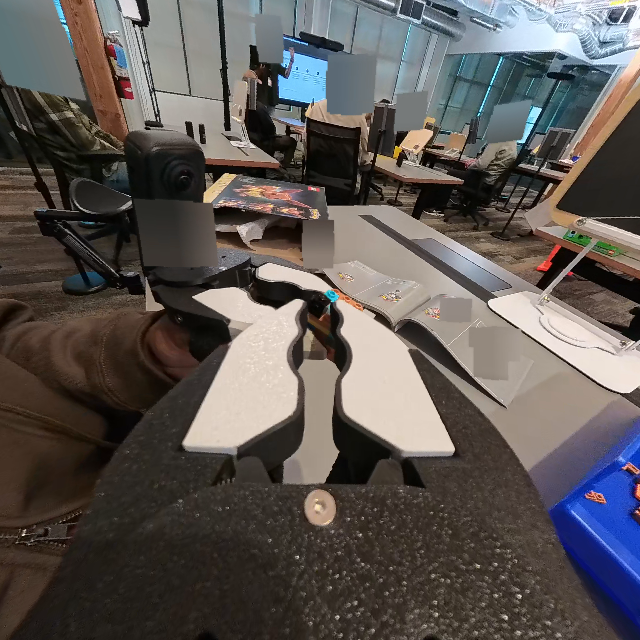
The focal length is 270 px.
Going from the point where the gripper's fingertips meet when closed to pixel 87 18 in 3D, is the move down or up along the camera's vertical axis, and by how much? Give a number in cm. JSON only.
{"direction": "up", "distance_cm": 202.7}

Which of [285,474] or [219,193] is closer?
[285,474]

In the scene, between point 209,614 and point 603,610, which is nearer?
point 209,614

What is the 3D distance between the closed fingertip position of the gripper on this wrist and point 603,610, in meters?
0.31

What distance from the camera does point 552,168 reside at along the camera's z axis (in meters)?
3.83

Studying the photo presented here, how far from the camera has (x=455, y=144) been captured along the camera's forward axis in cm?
439.6

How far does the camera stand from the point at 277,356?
91 millimetres

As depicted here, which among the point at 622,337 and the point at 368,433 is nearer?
the point at 368,433

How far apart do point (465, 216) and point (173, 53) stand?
606.1cm

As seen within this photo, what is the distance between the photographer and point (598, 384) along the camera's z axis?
384 millimetres

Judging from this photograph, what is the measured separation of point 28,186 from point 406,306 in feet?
13.58

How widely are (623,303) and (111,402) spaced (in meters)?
3.85

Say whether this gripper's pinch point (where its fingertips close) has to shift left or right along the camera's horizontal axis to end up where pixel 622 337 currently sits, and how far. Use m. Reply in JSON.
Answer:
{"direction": "right", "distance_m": 0.552}

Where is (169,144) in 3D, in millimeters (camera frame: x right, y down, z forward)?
(-91, -106, 162)

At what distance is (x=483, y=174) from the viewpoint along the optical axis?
3232 millimetres

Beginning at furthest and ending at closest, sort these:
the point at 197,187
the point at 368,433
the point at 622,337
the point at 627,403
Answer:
the point at 622,337 > the point at 627,403 > the point at 197,187 > the point at 368,433

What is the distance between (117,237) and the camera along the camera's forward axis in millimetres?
2066

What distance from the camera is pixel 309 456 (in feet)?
0.83

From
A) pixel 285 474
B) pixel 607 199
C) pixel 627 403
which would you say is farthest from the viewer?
pixel 607 199

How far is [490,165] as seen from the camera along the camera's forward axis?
10.640 ft

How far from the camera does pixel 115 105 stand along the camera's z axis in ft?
6.82

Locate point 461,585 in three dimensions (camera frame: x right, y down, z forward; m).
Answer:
(0.022, 0.041, 0.042)

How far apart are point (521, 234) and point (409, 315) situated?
15.200ft

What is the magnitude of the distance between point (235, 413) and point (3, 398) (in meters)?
0.26

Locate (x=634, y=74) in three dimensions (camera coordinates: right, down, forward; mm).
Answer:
(4394, -3429, 3756)

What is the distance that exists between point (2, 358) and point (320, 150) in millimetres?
2391

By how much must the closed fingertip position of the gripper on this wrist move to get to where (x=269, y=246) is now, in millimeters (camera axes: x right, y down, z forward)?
(-106, -147, 427)
